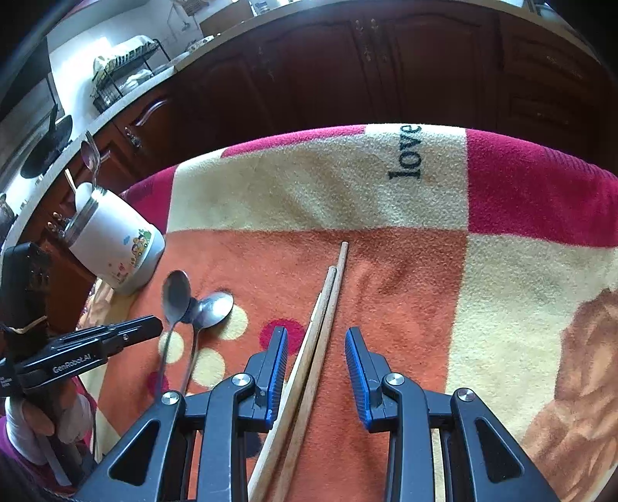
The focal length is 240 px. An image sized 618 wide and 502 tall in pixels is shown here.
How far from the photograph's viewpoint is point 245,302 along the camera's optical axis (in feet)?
0.614

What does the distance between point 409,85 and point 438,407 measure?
2.788 feet

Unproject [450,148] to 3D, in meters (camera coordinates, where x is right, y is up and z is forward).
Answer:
(0.107, 0.096, 0.140)

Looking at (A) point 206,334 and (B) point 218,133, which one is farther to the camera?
(B) point 218,133

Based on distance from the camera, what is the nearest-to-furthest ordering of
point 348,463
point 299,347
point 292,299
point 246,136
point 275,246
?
point 348,463, point 299,347, point 292,299, point 275,246, point 246,136

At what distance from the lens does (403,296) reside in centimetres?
14.8

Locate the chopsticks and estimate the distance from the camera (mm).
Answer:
(325, 309), 161 mm

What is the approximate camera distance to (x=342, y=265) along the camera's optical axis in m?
0.171

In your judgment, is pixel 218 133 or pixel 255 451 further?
pixel 218 133

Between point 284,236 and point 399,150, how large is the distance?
0.392ft

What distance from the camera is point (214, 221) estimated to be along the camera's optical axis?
23.9cm

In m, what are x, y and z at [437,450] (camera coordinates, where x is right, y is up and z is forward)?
(0.073, -0.102, 0.096)

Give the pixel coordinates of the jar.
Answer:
(116,243)

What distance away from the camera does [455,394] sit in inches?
2.48

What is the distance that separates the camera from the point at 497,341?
0.112m

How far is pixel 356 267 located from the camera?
0.169 metres

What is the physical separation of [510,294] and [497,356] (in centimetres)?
4.4

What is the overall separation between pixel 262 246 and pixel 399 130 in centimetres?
15.4

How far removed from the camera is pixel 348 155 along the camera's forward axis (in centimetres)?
17.5
